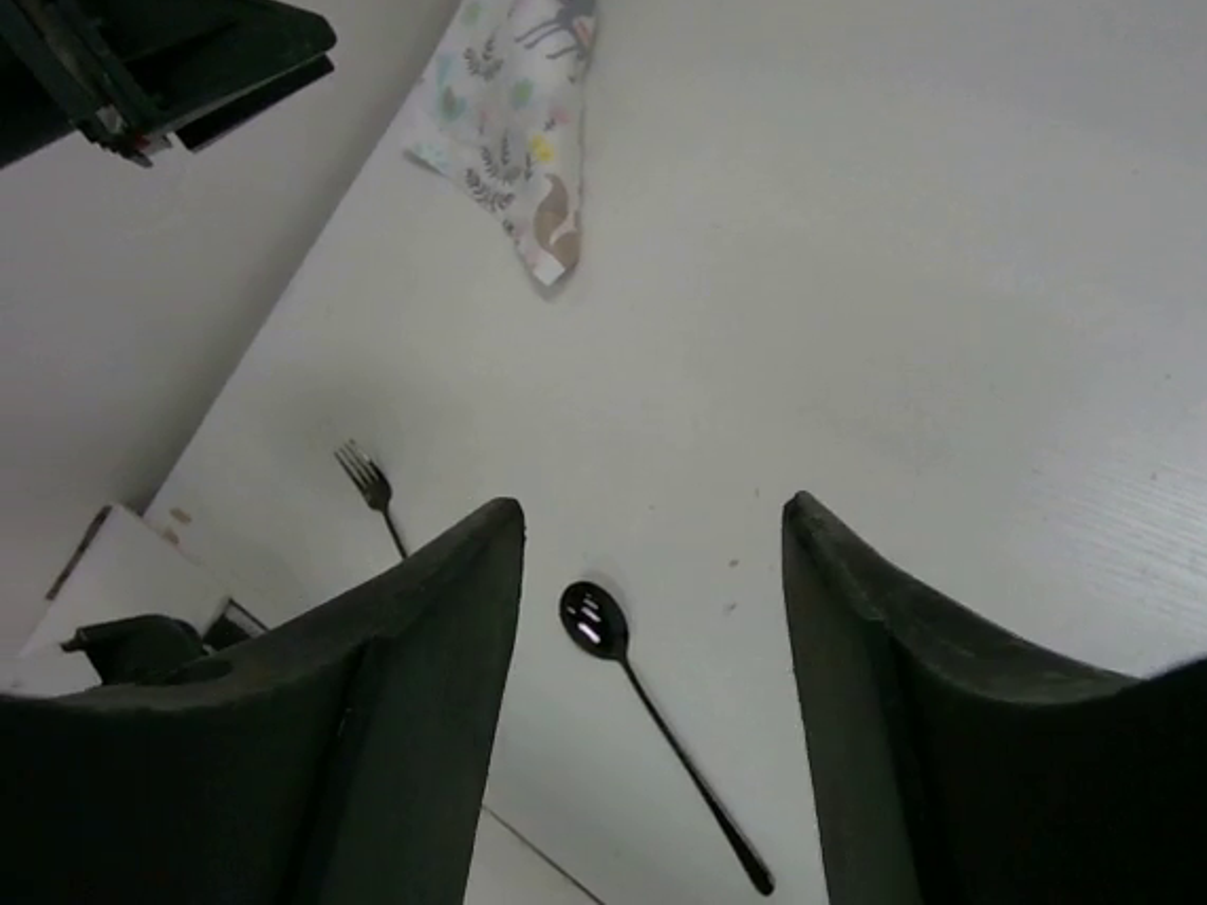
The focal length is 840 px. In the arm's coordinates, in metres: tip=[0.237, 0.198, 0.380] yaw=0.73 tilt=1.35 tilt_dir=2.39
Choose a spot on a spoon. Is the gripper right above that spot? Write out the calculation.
Spoon: pixel (595, 618)
Spot straight below the gripper: (922, 715)
Offset right in the image: about -0.188 m
Offset up in the image: about 0.065 m
Image right, in the arm's axes = (cos(yaw), sin(yaw)) = (cos(0.73), sin(0.73)) = (0.745, 0.667)
Image up, in the arm's axes = (-sin(yaw), cos(yaw)) = (-0.667, 0.745)
Move = offset right * image right + offset up * image up = -0.188 * (0.745, 0.667) + 0.065 * (-0.667, 0.745) = (-0.183, -0.077) m
Target = tip + move = (0.237, 0.198) + (-0.183, -0.077) = (0.054, 0.121) m
Length of the move = sqrt((-0.183)^2 + (-0.077)^2) = 0.199 m
Lined up (within 0.02 m)? 0.199 >= 0.02, so no
